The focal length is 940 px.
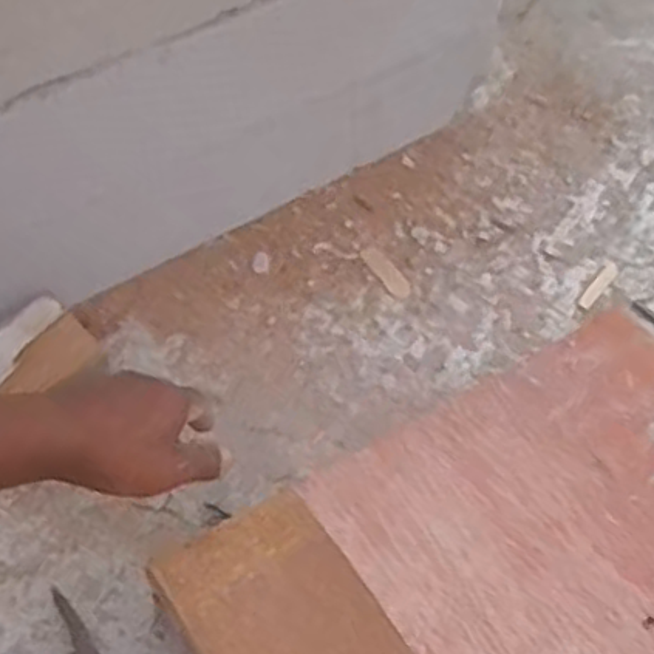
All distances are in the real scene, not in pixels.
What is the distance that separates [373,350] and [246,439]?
0.12 m

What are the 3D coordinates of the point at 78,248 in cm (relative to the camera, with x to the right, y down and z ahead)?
(-18.2, -5.6, 71.0)

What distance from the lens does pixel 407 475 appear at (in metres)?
0.61

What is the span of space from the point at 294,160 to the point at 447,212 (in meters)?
0.13

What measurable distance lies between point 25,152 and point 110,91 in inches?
2.63

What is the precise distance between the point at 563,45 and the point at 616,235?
0.21m

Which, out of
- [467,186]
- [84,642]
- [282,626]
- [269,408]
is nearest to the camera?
[282,626]

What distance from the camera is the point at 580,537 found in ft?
1.95

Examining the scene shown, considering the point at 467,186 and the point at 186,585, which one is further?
the point at 467,186

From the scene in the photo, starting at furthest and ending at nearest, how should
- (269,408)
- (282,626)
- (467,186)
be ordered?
(467,186) > (269,408) > (282,626)

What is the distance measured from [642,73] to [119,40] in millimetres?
485

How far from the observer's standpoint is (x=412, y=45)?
739 mm

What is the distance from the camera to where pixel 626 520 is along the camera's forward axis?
0.60 m

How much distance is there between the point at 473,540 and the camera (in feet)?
1.92

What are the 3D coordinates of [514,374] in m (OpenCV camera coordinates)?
(0.134, 0.035, 0.665)

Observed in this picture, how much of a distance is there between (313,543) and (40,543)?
0.21 metres

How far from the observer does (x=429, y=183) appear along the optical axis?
2.645ft

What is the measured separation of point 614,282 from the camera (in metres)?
0.74

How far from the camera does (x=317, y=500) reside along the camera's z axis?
0.59m

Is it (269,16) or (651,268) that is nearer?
(269,16)

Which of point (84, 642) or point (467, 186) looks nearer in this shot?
point (84, 642)

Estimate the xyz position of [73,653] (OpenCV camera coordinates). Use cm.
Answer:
(-16.7, 21.5, 60.8)

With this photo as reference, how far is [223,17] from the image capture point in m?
0.63
